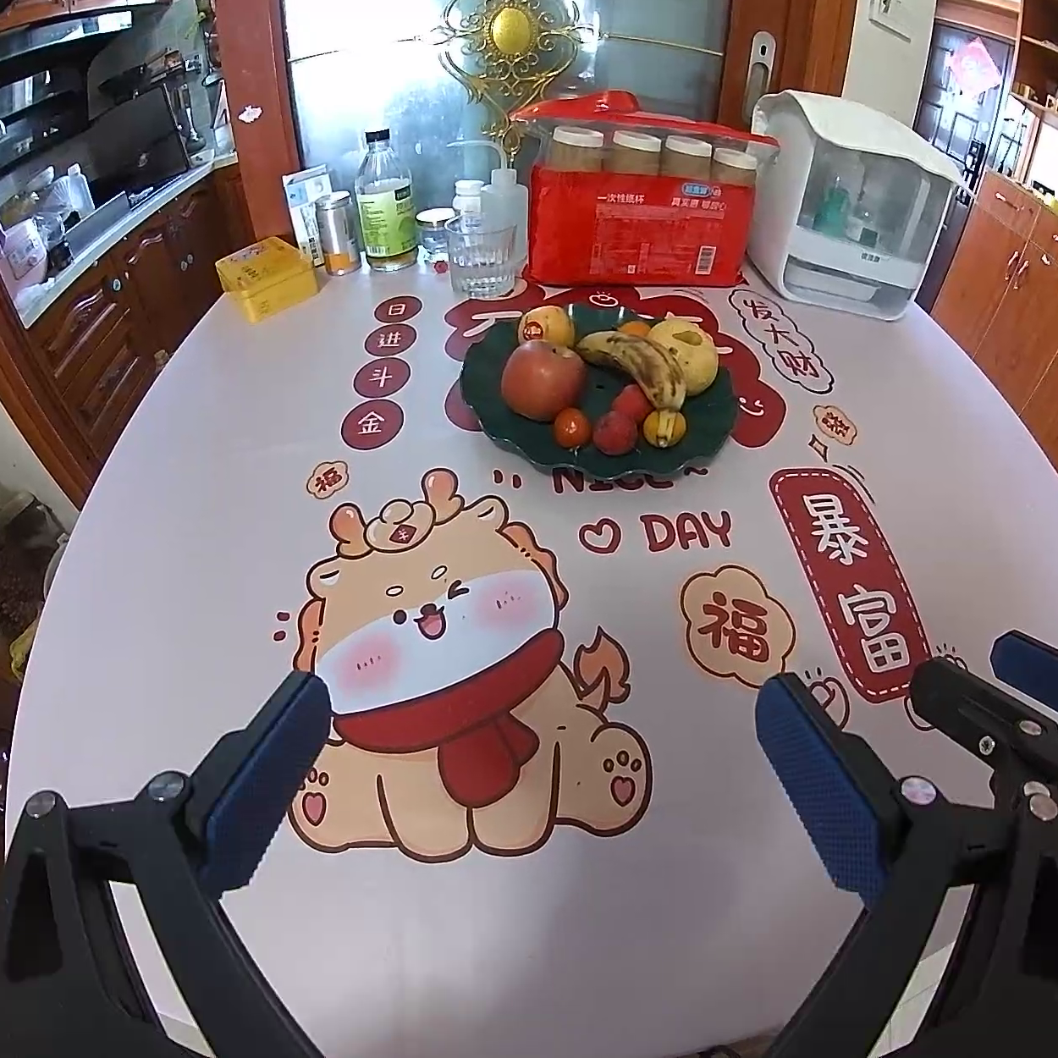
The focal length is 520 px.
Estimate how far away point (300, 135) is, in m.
0.517
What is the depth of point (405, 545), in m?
0.351
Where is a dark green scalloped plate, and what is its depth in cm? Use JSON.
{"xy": [711, 414], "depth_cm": 42.1}
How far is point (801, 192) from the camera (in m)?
0.467
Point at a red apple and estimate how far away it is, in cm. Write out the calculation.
Position in the image: (542, 376)
Opposite edges: (504, 370), (581, 392)
Apparent span = √((581 - 504)² + (392 - 370)²) = 80 px
True span ≈ 6.3 cm
Distance = focal length × true span / apparent span = 520 × 6.3 / 80 = 41.0 cm
